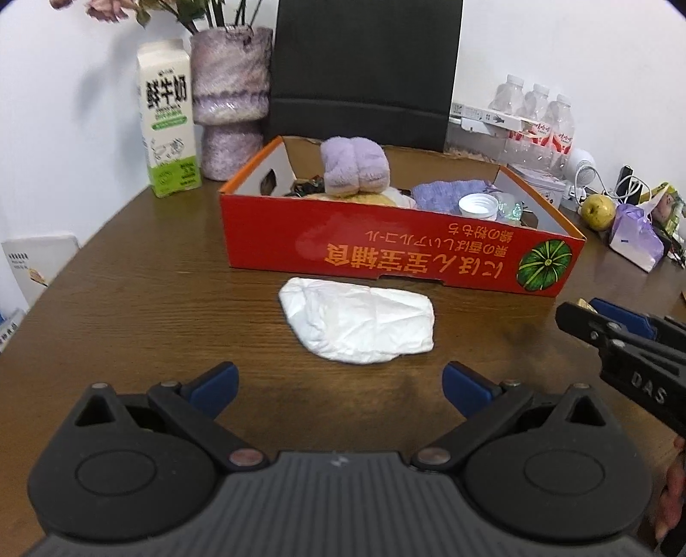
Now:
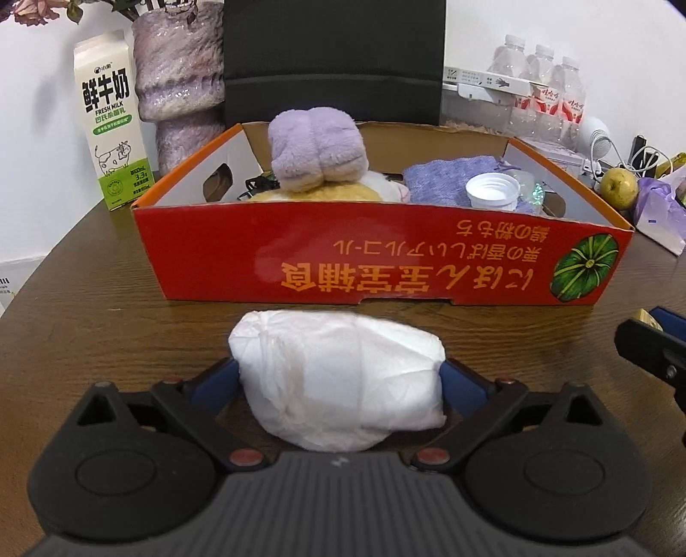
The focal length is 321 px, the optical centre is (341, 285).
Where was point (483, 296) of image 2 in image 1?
[466, 280]
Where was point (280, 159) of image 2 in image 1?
[332, 172]
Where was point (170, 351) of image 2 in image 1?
[237, 301]
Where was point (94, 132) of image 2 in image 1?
[153, 127]
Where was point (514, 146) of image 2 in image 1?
[504, 172]
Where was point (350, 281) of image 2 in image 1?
[373, 261]
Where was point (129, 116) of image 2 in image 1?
[184, 117]
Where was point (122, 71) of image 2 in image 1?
[182, 77]
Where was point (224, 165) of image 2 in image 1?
[271, 170]
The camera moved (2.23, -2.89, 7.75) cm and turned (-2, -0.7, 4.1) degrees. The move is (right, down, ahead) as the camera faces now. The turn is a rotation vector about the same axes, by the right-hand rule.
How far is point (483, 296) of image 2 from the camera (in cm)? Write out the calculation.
Match in image 1: (466, 280)
Lens distortion: too large to triangulate
Depth by eye ≈ 18.7 cm
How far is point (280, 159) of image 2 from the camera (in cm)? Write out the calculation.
Match in image 1: (332, 172)
Lens distortion: too large to triangulate
Depth by eye ≈ 16.4 cm
